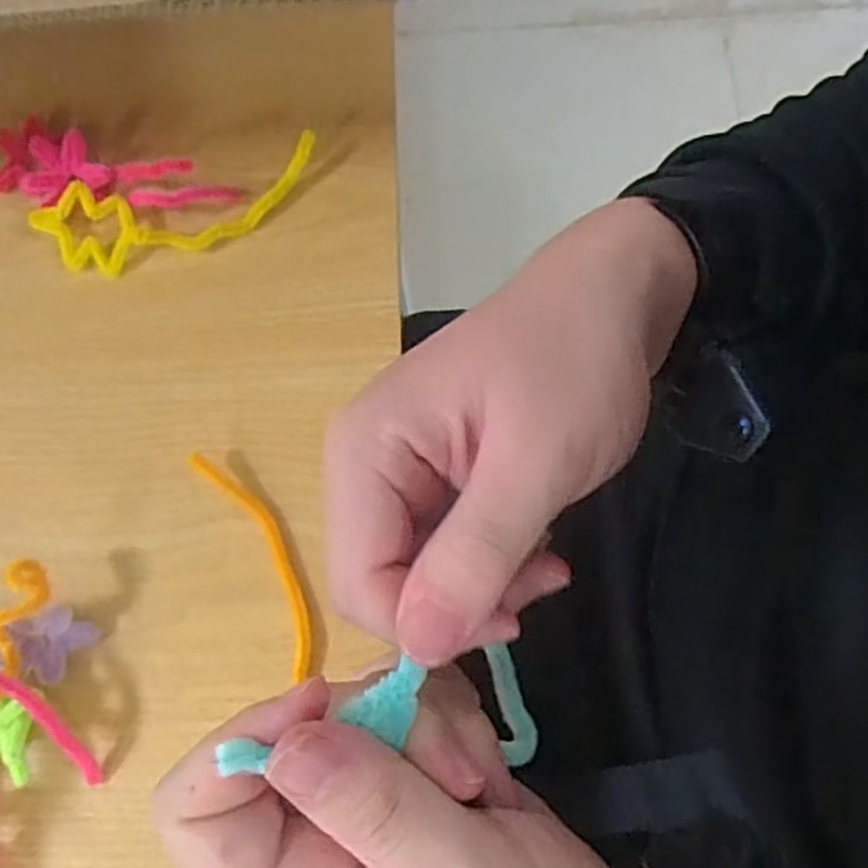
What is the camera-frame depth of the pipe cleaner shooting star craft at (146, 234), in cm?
36.9
